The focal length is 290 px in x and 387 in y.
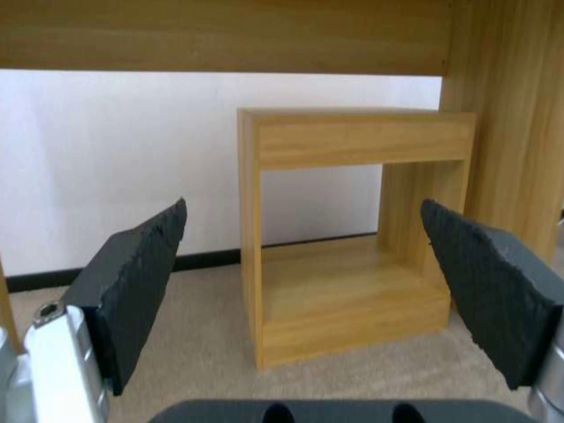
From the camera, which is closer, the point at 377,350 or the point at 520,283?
the point at 520,283

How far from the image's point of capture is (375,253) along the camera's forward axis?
1.062 metres

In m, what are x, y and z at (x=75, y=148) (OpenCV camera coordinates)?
(-0.698, -0.161, 0.964)

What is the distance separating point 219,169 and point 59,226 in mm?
574

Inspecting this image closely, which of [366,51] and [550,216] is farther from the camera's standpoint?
[366,51]

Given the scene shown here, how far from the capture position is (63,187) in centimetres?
98.1

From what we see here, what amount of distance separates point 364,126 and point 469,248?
61.0 centimetres

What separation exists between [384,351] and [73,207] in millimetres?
1080

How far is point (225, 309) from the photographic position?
0.945 meters

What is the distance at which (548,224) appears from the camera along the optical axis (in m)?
0.666

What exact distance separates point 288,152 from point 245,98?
0.502 meters

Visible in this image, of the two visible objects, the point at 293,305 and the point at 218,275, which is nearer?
the point at 293,305

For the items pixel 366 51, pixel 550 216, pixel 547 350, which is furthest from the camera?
pixel 366 51

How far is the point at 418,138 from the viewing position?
2.331ft

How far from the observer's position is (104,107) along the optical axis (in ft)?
3.153

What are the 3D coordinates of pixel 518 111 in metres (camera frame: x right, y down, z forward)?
(0.580, -0.185, 0.698)

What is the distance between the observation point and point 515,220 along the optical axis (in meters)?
0.723

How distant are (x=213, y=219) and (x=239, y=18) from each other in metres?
0.583

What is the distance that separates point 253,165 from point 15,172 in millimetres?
867

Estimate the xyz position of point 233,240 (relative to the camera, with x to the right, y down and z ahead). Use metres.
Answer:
(-0.199, 0.088, 1.172)

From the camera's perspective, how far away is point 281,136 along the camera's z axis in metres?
0.628

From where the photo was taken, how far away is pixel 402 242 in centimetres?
102.2

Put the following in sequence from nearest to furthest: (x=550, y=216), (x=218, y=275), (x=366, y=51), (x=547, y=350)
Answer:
(x=547, y=350) < (x=550, y=216) < (x=366, y=51) < (x=218, y=275)
